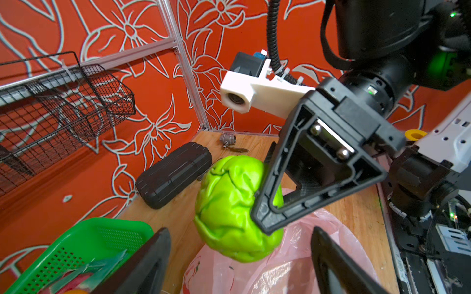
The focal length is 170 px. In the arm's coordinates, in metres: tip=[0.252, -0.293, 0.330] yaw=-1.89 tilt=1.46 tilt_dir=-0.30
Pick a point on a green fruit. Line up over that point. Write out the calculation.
Green fruit: at (229, 209)
Where the gripper would land: (239, 241)
Offset right in the picture ≈ -0.003 m
Offset up in the picture ≈ 0.012 m
Picture right, in the arm's axes = (cos(yaw), sin(yaw)) = (cos(-1.89), sin(-1.89)) = (-0.314, -0.949)
Picture up, in the arm's axes = (-sin(yaw), cos(yaw)) = (0.949, -0.314)
Move = offset right × picture right + offset up × picture up = -0.003 × (-0.314, -0.949) + 0.012 × (0.949, -0.314) = (0.012, -0.001) m
Goal = tip + move = (0.252, -0.293) + (0.012, -0.001) = (0.264, -0.294) m
Distance to move = √(0.012² + (-0.001)²) = 0.012 m
Lined up to begin with (within 0.02 m)? 0.012 < 0.02, so yes
